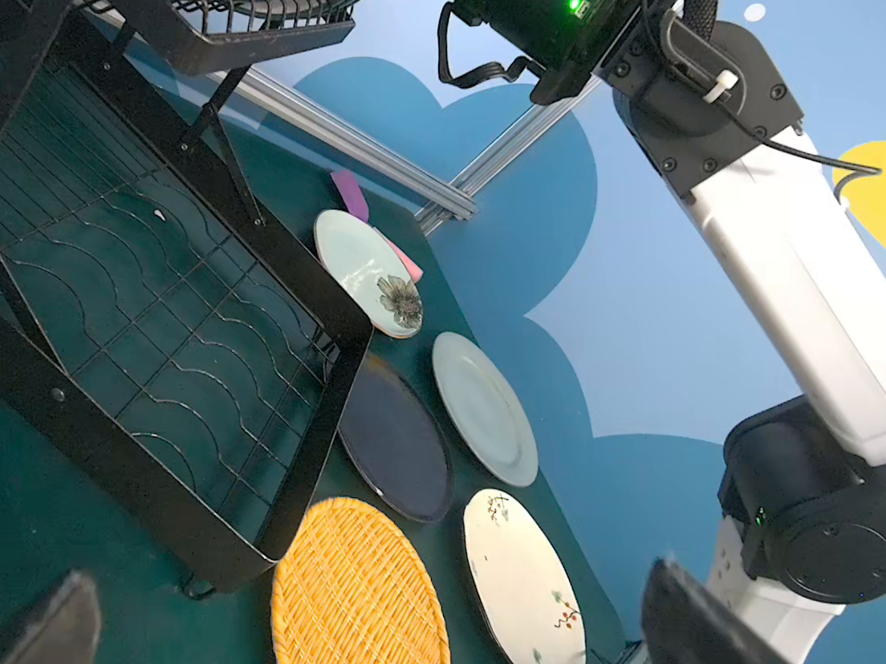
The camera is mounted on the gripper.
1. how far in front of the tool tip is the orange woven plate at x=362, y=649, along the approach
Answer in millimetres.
About 182 millimetres, forward only.
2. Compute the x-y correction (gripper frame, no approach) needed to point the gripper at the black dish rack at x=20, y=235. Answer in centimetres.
You'd move 24.3 centimetres left and 5.9 centimetres down.
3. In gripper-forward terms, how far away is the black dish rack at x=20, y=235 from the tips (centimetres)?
Close to 29.8 centimetres.
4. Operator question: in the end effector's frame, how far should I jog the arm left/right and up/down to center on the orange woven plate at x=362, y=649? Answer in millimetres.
Go 2 millimetres left and 321 millimetres down.
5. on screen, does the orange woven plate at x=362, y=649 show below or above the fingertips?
The orange woven plate at x=362, y=649 appears below the fingertips in the image.
